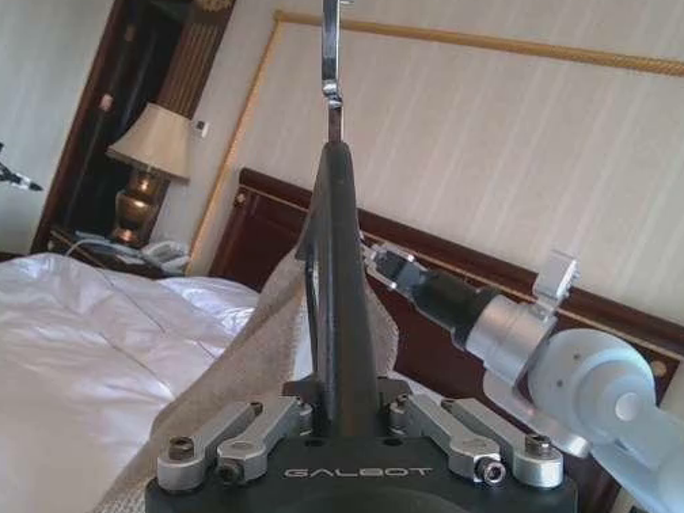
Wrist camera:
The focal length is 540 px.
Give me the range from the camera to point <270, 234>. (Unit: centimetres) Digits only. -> 247.2
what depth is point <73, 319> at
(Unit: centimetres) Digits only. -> 142.5
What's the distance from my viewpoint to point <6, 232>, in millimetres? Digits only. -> 3457
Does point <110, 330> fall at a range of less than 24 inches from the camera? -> Nope.
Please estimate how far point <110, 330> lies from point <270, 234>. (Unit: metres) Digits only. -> 1.147
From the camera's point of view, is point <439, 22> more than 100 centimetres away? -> Yep.
